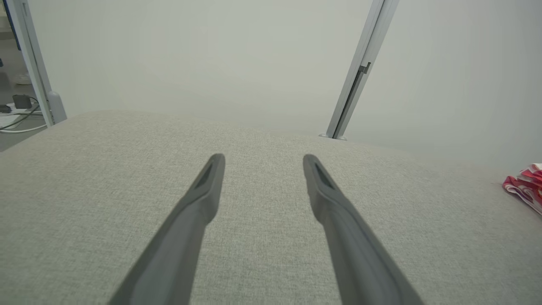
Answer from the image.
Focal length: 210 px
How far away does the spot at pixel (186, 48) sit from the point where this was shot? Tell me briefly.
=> Seen from the camera, the spot at pixel (186, 48) lies at a depth of 0.623 m.
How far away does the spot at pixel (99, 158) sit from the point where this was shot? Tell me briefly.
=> Seen from the camera, the spot at pixel (99, 158) lies at a depth of 0.270 m.
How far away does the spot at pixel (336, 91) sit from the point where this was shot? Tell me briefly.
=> Seen from the camera, the spot at pixel (336, 91) lies at a depth of 0.683 m.
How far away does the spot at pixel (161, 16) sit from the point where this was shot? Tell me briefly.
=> Seen from the camera, the spot at pixel (161, 16) lies at a depth of 0.580 m.
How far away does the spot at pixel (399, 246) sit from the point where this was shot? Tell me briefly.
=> Seen from the camera, the spot at pixel (399, 246) lies at a depth of 0.221 m.
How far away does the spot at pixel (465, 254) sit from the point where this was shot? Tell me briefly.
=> Seen from the camera, the spot at pixel (465, 254) lies at a depth of 0.224 m.
